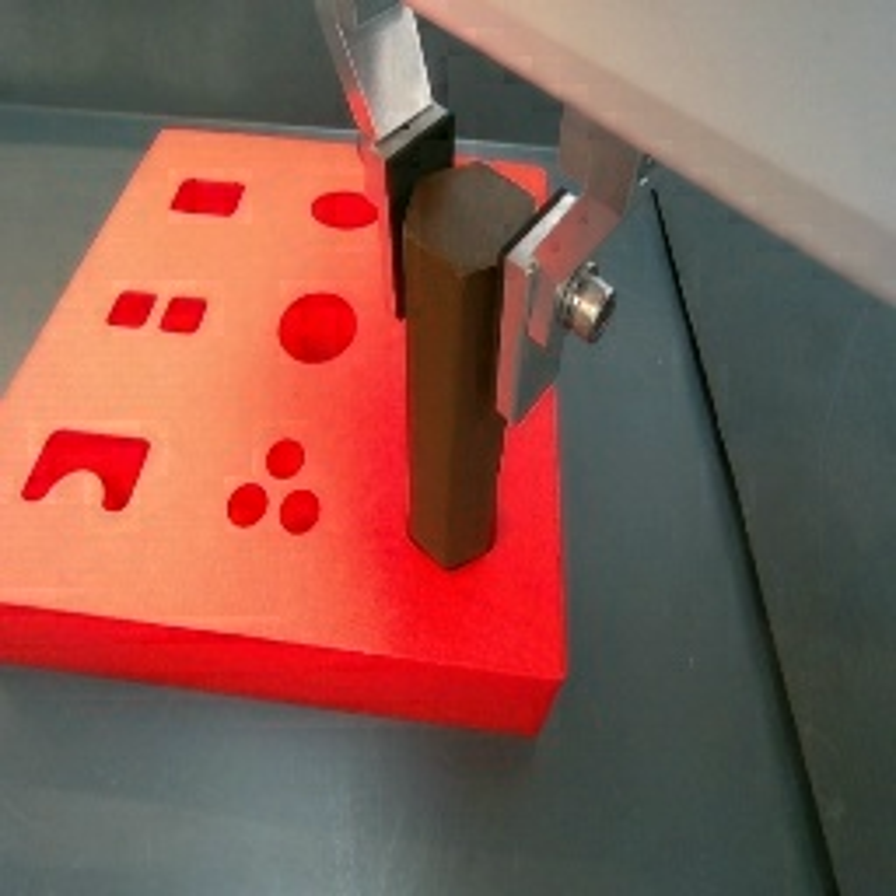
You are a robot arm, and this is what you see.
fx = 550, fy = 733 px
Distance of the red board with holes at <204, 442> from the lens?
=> 0.216 metres
